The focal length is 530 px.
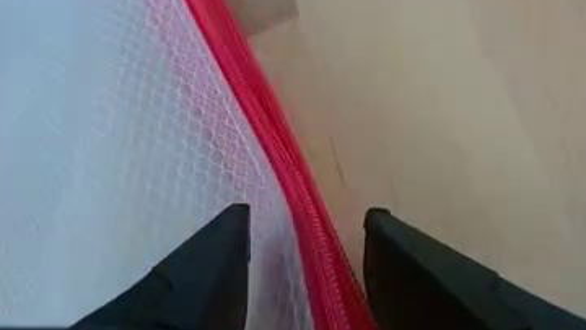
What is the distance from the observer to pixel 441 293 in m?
0.073

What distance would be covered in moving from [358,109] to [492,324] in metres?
0.079

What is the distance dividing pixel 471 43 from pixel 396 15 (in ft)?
0.077

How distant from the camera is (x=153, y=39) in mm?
162

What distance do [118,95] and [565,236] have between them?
12.5 cm

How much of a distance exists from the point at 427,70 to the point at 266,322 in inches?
2.80

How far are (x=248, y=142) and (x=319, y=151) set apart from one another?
0.018m

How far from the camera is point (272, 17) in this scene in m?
0.165

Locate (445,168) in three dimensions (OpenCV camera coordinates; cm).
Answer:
(3.3, 0.1, 11.9)

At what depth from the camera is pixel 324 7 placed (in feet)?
0.516

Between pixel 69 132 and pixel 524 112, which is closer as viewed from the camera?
pixel 524 112

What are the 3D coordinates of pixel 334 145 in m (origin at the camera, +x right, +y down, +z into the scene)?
(0.010, -0.005, 0.134)

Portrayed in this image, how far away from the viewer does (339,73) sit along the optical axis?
14.3 centimetres

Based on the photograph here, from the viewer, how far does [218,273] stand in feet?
0.251

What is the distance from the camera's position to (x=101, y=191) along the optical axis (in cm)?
15.0

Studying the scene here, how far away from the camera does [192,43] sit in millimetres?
156

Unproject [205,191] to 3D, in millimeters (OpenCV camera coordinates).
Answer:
(-23, 7, 135)

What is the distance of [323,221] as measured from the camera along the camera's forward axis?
0.388 feet

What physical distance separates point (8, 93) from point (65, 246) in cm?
7.9
